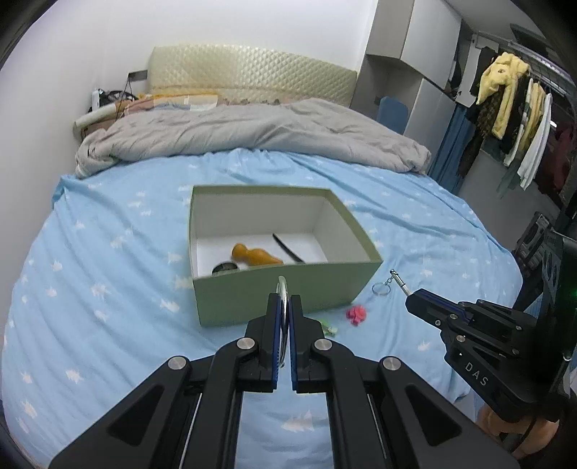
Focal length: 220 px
- Can you tell how far the surface at x=435, y=107 is from the camera? Use mm.
- Its depth is about 1519 mm.
- For this image, is the surface at x=339, y=321 less than 520 mm away from the camera?
- yes
- What's the z-distance of the surface at x=302, y=202 from the camera? Use mm.
- 400 mm or so.
